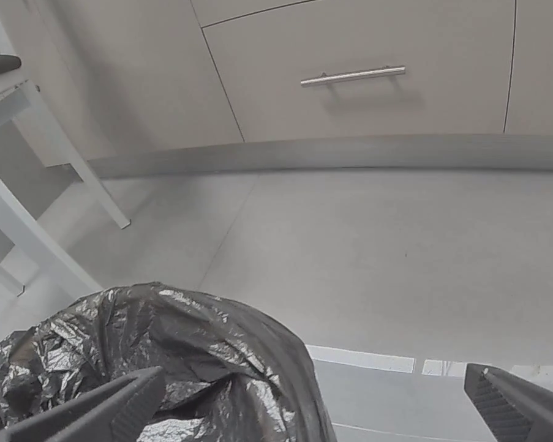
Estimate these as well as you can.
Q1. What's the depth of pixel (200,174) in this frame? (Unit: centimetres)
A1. Approximately 79.8 cm.

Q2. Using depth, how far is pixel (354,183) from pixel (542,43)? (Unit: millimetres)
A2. Just about 396 mm.

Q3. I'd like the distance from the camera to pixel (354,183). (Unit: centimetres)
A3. The depth is 60.3 cm.

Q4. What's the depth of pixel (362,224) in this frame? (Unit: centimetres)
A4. That's 52.2 cm.

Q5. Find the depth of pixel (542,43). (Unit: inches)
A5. Estimated at 11.6 in.

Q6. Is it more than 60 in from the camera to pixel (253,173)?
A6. no

